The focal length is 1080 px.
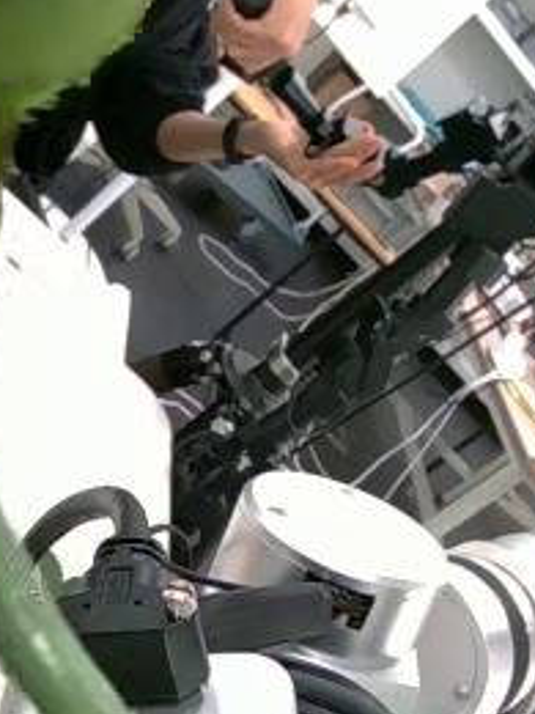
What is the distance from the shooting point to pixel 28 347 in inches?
32.13

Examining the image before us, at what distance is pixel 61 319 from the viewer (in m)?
0.811

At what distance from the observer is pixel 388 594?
0.328 metres

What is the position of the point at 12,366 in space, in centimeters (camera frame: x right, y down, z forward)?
(-19.5, 0.8, 81.4)

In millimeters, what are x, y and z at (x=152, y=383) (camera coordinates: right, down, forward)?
(-122, 29, 1129)

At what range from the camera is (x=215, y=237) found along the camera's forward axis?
14.497 feet

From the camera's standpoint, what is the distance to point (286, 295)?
4.380m

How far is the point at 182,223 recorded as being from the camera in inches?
165.09

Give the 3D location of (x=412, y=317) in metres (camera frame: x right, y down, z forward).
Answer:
(0.121, -0.032, 0.918)

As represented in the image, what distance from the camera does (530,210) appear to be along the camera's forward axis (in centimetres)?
90.1

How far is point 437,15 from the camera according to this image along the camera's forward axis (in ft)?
12.797

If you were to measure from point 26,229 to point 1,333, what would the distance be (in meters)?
0.082

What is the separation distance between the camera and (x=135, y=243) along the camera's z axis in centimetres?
362.1
